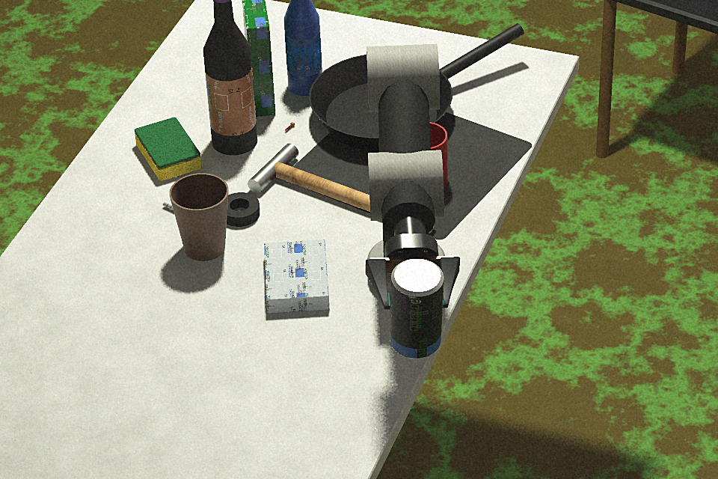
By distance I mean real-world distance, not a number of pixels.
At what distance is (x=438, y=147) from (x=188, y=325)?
49.7 cm

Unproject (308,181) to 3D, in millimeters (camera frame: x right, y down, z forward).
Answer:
(-81, -93, 3365)

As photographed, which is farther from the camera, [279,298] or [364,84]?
[364,84]

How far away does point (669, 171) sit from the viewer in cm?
472.7

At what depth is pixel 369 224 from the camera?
3311 millimetres

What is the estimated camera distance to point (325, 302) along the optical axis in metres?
3.151

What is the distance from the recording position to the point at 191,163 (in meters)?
3.415

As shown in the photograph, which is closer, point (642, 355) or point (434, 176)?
point (434, 176)

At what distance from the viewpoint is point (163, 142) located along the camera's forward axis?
3.438 meters

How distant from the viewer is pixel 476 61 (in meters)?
3.567

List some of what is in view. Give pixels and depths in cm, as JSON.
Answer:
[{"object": "hammer", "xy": [305, 179], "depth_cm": 336.8}]

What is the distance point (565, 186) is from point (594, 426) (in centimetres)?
75.4

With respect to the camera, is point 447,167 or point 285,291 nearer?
point 285,291

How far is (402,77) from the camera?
288.5 cm

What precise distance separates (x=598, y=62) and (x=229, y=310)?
2111 millimetres

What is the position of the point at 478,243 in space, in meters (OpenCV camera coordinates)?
(0.186, 0.006, 3.268)

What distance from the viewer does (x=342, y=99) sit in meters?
3.560

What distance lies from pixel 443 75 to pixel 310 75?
0.224 metres
